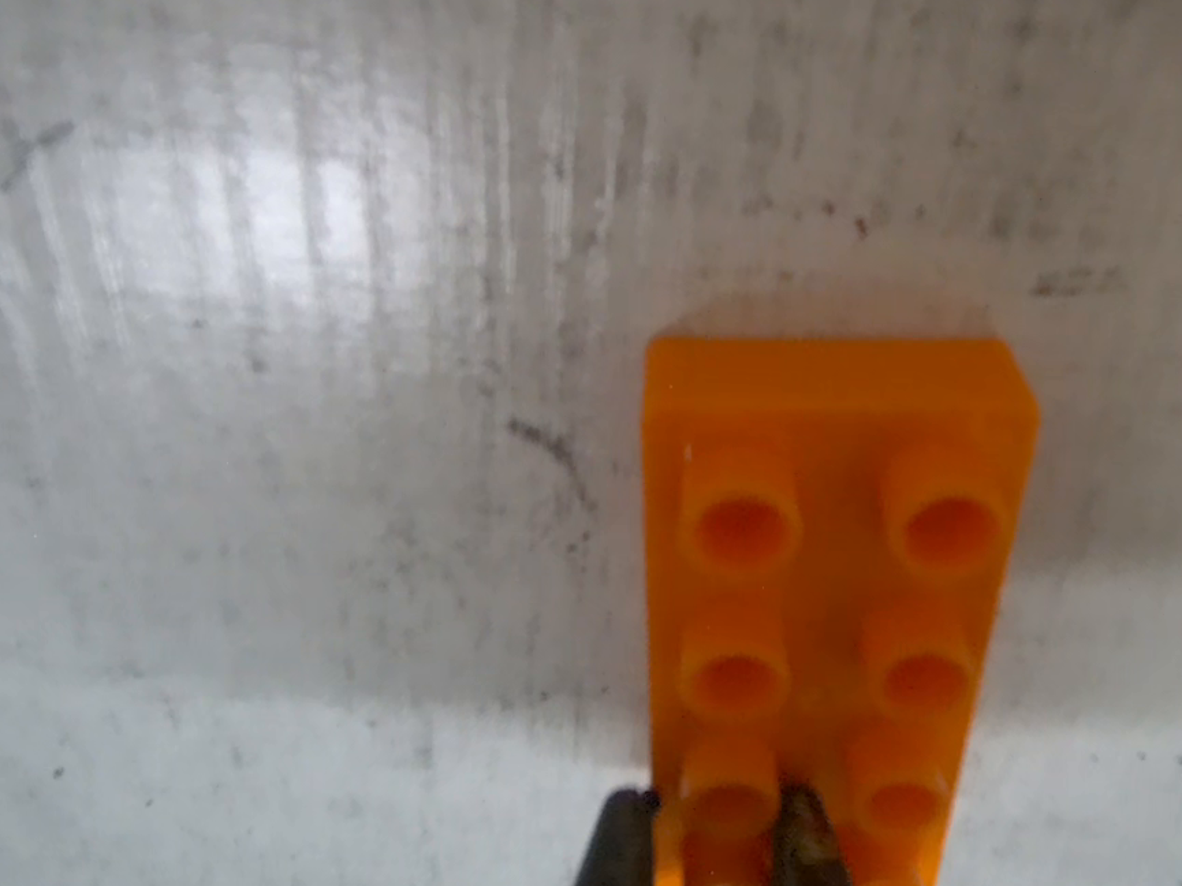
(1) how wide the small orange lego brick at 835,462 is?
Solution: Approximately 3.1 centimetres.
